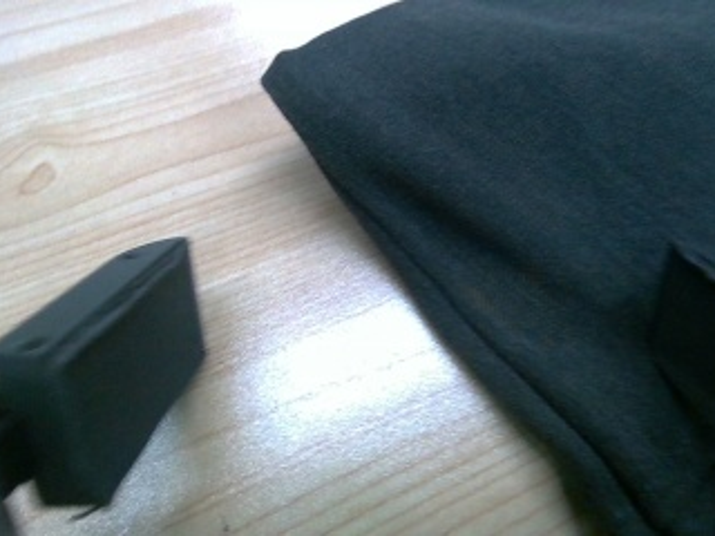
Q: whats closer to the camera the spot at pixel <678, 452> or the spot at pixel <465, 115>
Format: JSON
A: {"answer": "spot at pixel <678, 452>"}
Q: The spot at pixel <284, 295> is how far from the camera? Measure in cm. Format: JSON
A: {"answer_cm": 11}
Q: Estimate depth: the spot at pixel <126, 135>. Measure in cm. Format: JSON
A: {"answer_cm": 12}
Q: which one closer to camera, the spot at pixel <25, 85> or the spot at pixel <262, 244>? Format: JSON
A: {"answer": "spot at pixel <262, 244>"}
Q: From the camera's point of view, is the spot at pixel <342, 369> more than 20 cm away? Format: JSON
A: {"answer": false}
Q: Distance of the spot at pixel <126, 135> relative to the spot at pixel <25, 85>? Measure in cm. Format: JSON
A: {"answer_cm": 3}
